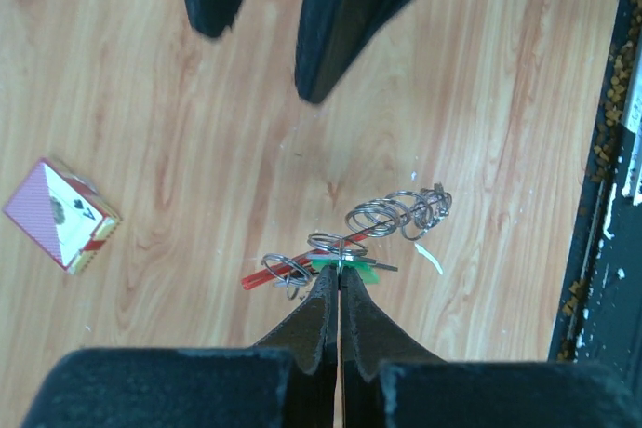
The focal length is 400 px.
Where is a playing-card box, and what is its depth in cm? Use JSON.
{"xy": [59, 209], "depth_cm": 36.5}
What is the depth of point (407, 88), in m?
0.350
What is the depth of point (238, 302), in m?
0.363
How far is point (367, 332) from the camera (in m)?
0.087
